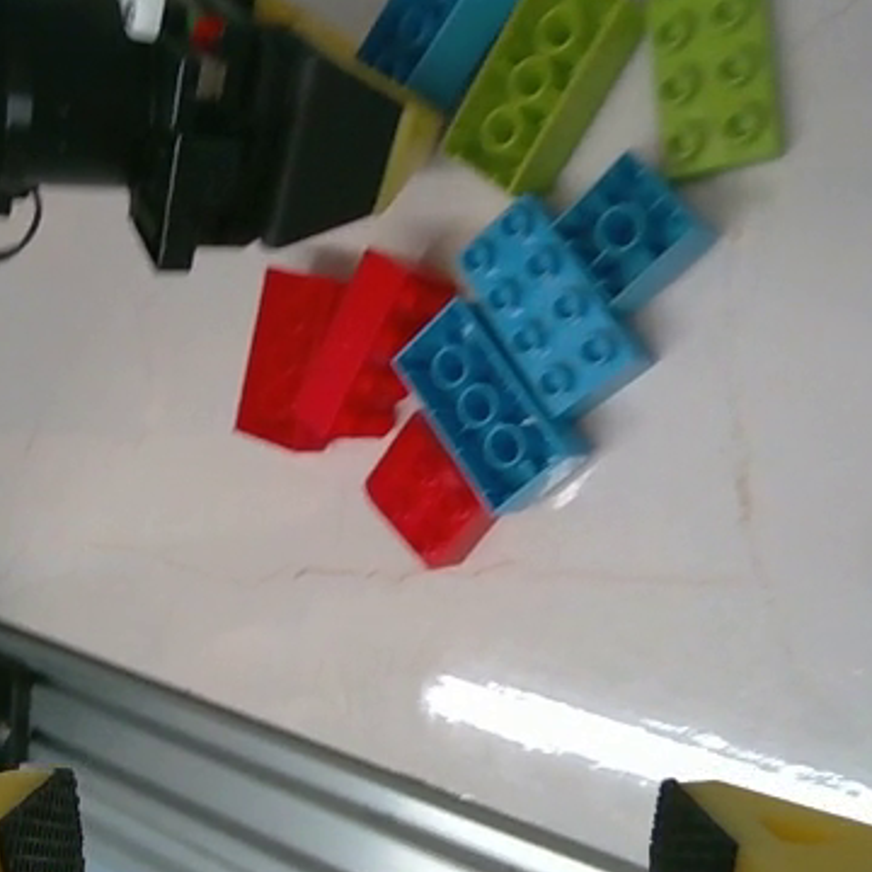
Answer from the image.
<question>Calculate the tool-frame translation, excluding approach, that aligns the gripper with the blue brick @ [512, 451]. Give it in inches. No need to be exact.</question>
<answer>Right 2 inches / down 2 inches.</answer>
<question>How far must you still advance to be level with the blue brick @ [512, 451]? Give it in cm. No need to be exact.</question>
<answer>20 centimetres.</answer>
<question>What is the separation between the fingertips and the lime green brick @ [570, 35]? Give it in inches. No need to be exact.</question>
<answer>10 inches.</answer>
